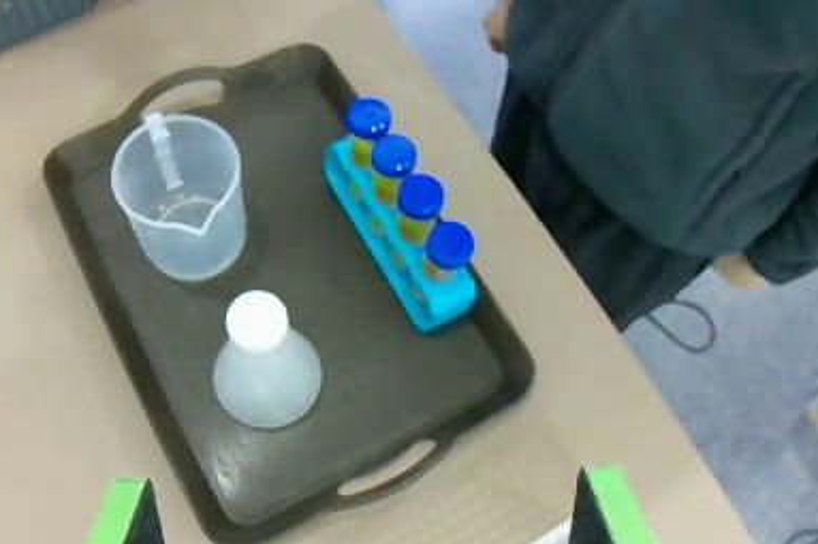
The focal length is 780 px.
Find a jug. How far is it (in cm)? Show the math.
Position in the image: (176, 169)
Opposite edges: (178, 116), (178, 278)
Apparent span = 278 - 116 = 162 px
Real span ≈ 12.8 cm
Depth = focal length * real span / apparent span = 780 * 12.8 / 162 = 61.6 cm
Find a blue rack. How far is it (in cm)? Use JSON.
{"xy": [432, 304], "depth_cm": 58.6}
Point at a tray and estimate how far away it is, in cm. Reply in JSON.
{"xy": [404, 389], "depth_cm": 61.4}
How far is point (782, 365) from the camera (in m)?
1.63
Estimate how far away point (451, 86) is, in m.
1.91
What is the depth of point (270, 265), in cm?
65.0
